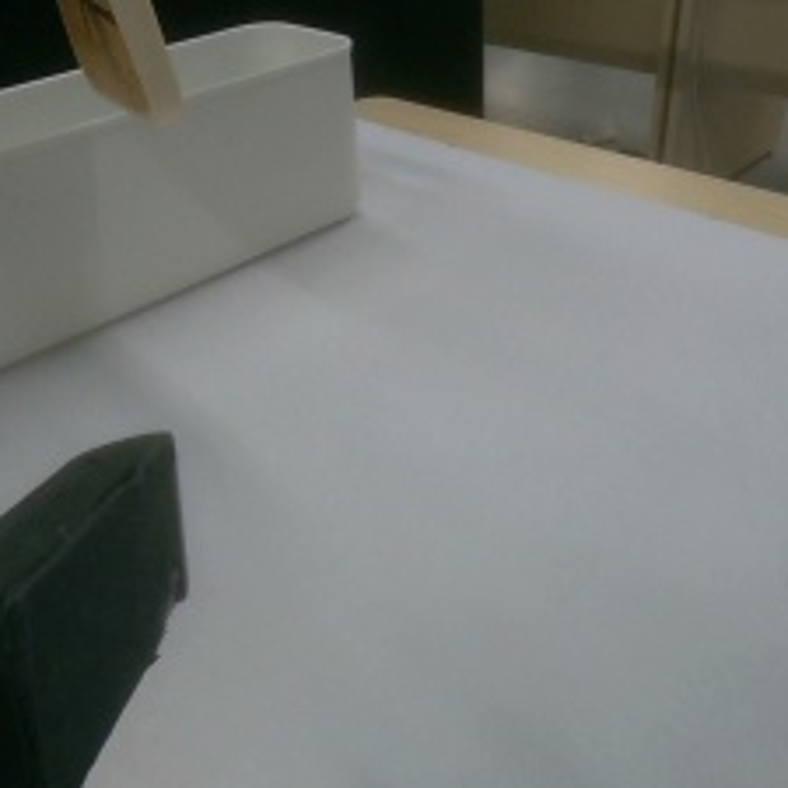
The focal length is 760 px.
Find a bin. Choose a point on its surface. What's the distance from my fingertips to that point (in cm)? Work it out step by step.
Where the fingertips would meet: at (479, 465), depth ≈ 11.2 cm
Bin: at (54, 194), depth ≈ 32.6 cm
Ahead = object depth - fingertip depth = 32.6 - 11.2 = 21.4 cm
Right of the fingertips ≈ -16.6 cm
Down from the fingertips ≈ -10.4 cm
Distance = √(ahead² + right² + down²) = √(21.4² + (-16.6)² + (-10.4)²) = 29.0 cm
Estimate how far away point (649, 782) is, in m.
0.186
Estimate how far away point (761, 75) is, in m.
1.512
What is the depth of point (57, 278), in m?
0.345
